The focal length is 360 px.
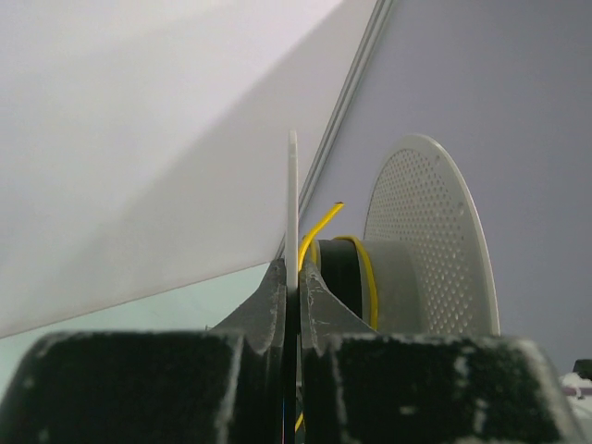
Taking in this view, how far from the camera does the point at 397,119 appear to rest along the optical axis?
0.91 metres

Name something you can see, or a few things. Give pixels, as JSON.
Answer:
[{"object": "yellow cable", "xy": [367, 268]}]

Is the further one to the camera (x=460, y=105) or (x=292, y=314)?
(x=460, y=105)

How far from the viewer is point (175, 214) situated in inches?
31.87

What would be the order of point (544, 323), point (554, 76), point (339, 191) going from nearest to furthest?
point (554, 76)
point (544, 323)
point (339, 191)

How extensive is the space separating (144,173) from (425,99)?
25.55 inches

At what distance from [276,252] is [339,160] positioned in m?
0.38

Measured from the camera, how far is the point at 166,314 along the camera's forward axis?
85.3cm

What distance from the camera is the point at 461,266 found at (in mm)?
133

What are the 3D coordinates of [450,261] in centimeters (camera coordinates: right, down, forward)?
(5.9, 1.4, 13.9)

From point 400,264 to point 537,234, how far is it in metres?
0.71

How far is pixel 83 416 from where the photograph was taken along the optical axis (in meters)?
0.03

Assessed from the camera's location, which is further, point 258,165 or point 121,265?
point 258,165

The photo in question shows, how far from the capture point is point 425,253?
160 mm

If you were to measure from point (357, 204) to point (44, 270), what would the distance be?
2.430ft

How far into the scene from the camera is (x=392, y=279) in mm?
175

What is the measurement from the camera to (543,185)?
0.72 m

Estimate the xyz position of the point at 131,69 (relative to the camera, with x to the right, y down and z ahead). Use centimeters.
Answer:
(-26.9, -24.9, 57.5)
